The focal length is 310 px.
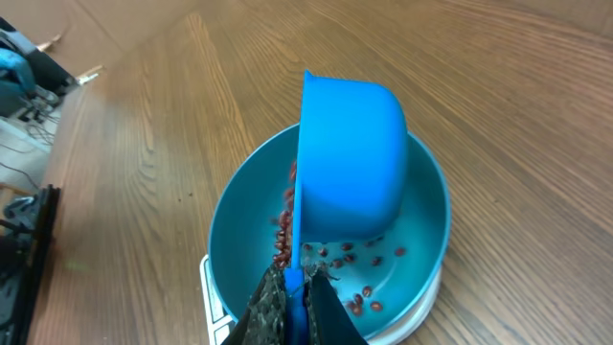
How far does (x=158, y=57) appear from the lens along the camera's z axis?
72.8 centimetres

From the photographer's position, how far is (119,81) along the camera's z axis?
741mm

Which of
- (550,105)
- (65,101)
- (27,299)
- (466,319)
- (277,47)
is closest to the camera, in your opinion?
(466,319)

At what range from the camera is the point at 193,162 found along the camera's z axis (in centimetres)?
45.4

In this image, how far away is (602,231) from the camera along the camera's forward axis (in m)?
0.224

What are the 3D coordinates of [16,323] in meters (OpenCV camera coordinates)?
(-0.362, 0.192, 0.390)

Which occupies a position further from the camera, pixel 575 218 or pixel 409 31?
pixel 409 31

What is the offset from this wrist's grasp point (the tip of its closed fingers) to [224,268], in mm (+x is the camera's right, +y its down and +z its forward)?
(-57, 36, 130)

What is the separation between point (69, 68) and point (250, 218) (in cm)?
84.9

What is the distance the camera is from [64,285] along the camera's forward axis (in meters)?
0.418

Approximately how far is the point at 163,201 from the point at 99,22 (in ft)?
2.022

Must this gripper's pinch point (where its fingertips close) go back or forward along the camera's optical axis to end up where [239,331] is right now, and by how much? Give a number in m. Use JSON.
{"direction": "back", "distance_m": 0.036}

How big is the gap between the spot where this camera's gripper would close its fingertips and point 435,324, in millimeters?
188

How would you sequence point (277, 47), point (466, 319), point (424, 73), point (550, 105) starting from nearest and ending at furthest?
point (466, 319)
point (550, 105)
point (424, 73)
point (277, 47)

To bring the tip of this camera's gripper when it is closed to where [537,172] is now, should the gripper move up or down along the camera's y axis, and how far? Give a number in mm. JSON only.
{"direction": "up", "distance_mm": 33}

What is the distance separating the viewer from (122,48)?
0.823m

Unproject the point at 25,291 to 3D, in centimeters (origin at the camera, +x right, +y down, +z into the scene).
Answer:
(-37.4, 16.2, 41.4)

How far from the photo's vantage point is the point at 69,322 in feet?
1.239

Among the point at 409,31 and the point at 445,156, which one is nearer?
the point at 445,156

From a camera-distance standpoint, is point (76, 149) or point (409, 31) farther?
point (76, 149)

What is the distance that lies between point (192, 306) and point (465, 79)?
38.7 cm

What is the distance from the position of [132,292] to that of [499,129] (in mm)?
437

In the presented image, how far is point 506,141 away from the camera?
29.0 centimetres

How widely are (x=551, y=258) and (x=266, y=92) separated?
0.395 meters

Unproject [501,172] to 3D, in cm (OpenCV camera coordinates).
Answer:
(17.7, 0.1, 27.6)

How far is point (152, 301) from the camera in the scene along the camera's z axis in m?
0.345

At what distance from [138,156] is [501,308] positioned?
0.534m
